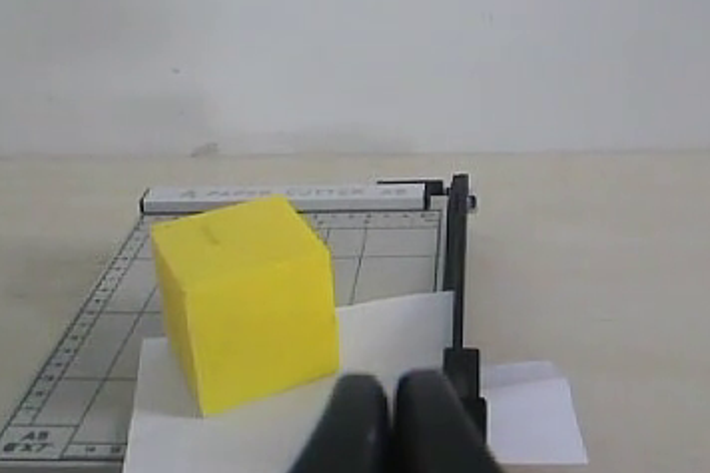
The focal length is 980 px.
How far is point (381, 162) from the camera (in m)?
0.699
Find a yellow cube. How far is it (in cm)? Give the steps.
Pixel: (242, 270)
Edges: (226, 206), (272, 394)
Size in the image = √((272 - 226)² + (394 - 206)²) = 194 px
Actual size ≈ 8.3 cm
Depth = focal length · actual size / size in the image = 980 · 8.3 / 194 = 41.9 cm
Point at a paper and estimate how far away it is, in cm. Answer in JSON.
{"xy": [391, 336], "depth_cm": 43.9}
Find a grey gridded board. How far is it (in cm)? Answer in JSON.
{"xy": [50, 466], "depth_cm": 38.2}
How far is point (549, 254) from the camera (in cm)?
57.3
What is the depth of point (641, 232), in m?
0.588
